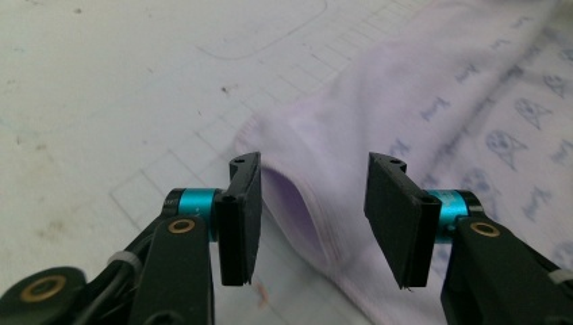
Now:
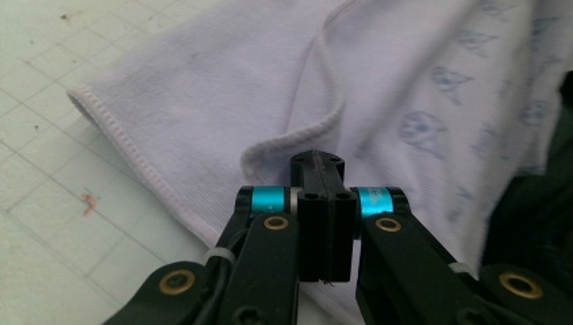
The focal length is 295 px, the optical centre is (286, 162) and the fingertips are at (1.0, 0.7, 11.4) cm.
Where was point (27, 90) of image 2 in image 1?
[199, 163]
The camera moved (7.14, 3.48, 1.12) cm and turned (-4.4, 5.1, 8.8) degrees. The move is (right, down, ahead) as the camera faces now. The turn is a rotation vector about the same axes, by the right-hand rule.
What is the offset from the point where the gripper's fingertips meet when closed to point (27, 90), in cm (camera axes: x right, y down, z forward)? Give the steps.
Same point in image 1: (199, 163)
Lens distortion: small
Corrected for the turn = (199, 163) rotated by (4.4, -5.1, -8.8) degrees = (169, 156)
Parallax in x = 169 - 27 = 142 px
Pixels from centre = 169 - 286 = -117 px
Depth = (focal length * move right - pixels from centre * move ahead) / parallax = (295 * 7.14 - (-117) * 1.12) / 142 = (2106.3 - (-131.04)) / 142 = 2237.34 / 142 = 15.8 cm
Right of the camera ≈ -14.1 cm
Down from the camera ≈ -3.9 cm
From the fingertips = (right, down, depth) - fingertips = (-14.1, -3.9, 15.8) - (1.0, 0.7, 11.4) = (-15.1, -4.6, 4.4) cm
Between the fingers? no
